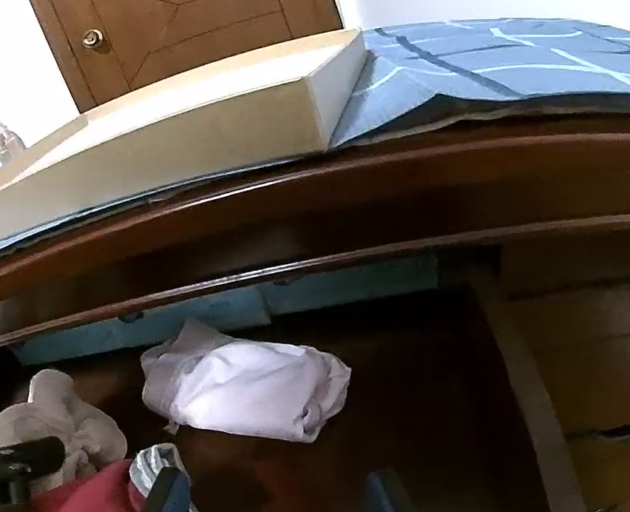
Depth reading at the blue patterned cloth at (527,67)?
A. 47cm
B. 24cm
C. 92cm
B. 24cm
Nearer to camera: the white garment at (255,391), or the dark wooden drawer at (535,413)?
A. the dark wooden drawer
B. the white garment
A. the dark wooden drawer
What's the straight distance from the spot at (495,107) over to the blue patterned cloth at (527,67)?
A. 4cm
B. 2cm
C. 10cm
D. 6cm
C. 10cm
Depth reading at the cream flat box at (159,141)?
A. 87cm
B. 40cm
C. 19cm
C. 19cm
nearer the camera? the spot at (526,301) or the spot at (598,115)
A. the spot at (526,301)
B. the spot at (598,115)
B. the spot at (598,115)
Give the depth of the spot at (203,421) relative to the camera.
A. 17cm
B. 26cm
B. 26cm
